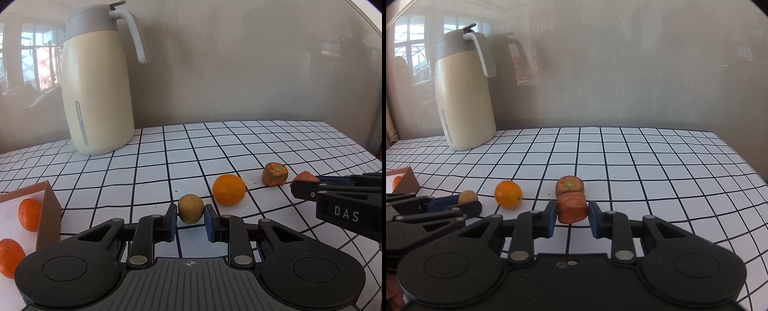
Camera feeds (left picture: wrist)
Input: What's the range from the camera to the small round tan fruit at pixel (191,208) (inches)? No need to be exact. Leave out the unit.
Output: 6
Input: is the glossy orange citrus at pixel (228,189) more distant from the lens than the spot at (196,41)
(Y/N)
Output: N
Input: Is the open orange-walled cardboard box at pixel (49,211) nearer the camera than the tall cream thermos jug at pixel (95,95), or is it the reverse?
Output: open orange-walled cardboard box
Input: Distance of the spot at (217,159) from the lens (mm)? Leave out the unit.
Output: 277
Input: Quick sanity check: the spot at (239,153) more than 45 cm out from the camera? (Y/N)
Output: N
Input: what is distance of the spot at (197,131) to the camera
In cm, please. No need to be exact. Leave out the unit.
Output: 37
